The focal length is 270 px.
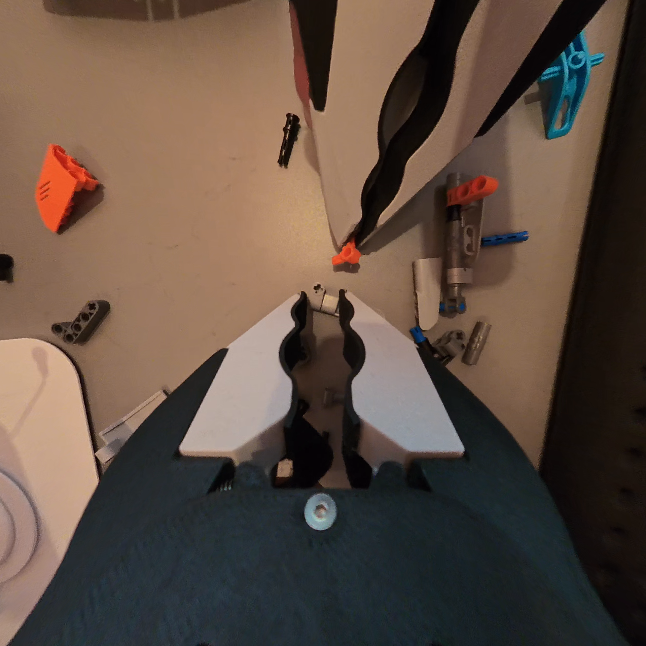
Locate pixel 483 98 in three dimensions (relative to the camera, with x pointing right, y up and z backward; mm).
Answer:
(52, 73, -88)

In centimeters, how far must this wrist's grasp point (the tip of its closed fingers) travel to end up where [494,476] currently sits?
11.2

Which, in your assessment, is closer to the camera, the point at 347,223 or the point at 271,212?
the point at 347,223

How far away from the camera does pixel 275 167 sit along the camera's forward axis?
14.9 cm

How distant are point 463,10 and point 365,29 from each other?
0.091ft

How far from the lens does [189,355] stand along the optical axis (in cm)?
16.2

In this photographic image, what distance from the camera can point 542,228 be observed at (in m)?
0.15

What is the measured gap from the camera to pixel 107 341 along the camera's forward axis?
162 millimetres

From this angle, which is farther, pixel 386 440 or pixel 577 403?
pixel 577 403

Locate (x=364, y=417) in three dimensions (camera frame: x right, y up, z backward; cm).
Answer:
(1.1, -2.4, -7.0)

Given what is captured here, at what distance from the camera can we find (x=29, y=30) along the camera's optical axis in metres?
0.14

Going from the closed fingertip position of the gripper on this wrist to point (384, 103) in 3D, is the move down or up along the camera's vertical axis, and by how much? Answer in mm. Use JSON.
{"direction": "up", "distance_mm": 53}

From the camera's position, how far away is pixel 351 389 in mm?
79

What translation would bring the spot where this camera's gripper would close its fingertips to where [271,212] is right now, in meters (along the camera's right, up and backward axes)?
(-0.029, 0.046, 0.000)

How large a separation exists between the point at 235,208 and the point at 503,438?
0.16 m

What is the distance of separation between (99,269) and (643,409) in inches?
11.82

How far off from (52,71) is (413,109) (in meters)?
0.19

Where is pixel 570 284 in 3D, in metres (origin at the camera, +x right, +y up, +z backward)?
(0.137, 0.021, -0.150)

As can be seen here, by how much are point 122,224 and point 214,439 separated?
0.497 feet

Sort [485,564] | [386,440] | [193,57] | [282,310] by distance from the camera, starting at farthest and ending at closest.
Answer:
[193,57], [282,310], [386,440], [485,564]

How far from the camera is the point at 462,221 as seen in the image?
0.14 metres

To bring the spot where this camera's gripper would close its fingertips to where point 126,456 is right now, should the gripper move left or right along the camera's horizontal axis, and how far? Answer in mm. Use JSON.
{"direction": "left", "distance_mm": 45}

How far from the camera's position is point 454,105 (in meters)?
0.09

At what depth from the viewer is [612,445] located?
0.14 metres

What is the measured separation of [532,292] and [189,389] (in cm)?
17.5

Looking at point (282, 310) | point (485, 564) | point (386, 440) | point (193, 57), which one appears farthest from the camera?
point (193, 57)
